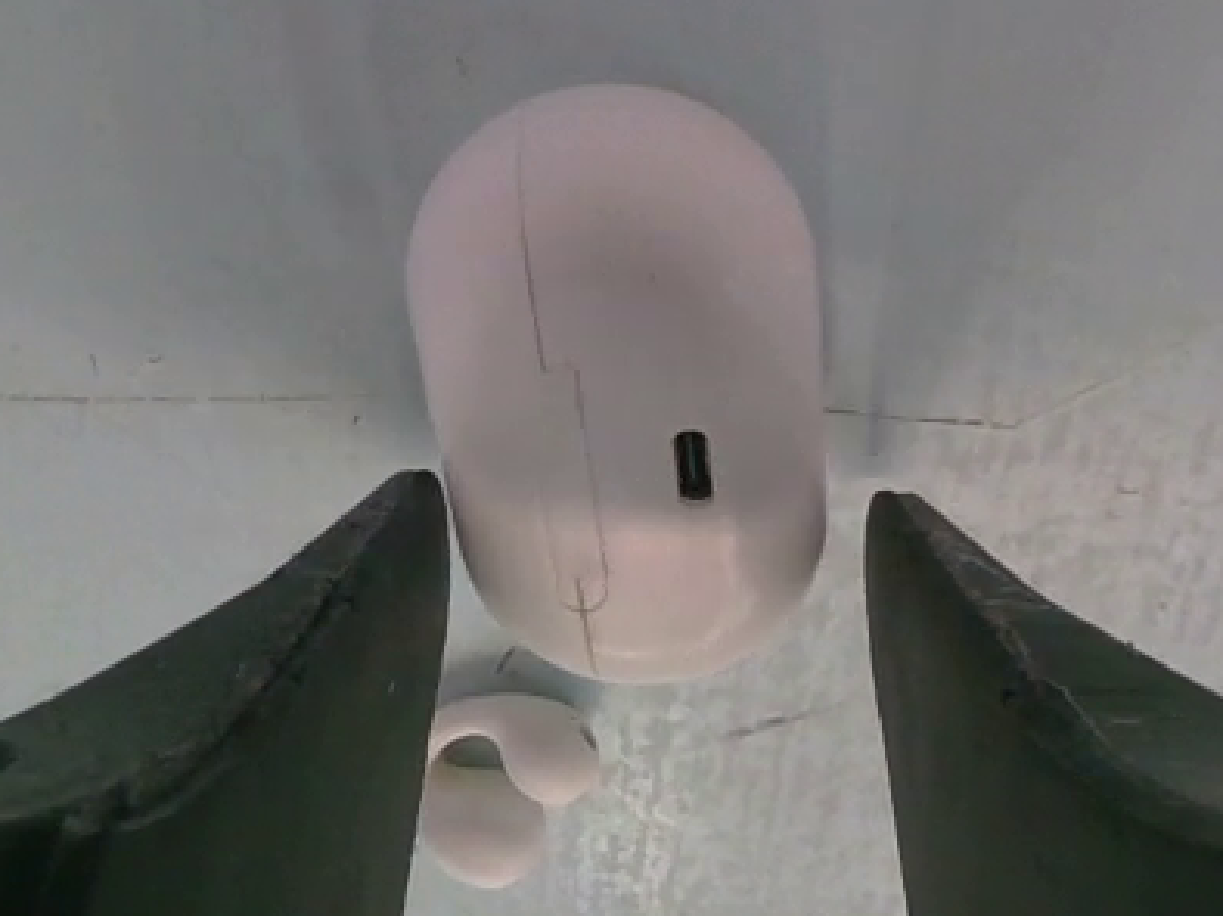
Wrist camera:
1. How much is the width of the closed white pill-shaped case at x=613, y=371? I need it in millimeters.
41
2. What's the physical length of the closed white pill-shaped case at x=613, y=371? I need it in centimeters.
6.5
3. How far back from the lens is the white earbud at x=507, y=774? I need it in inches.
6.8
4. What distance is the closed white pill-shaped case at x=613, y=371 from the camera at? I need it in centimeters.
13.1
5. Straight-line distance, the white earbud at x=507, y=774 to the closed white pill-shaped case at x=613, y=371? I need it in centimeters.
6.9
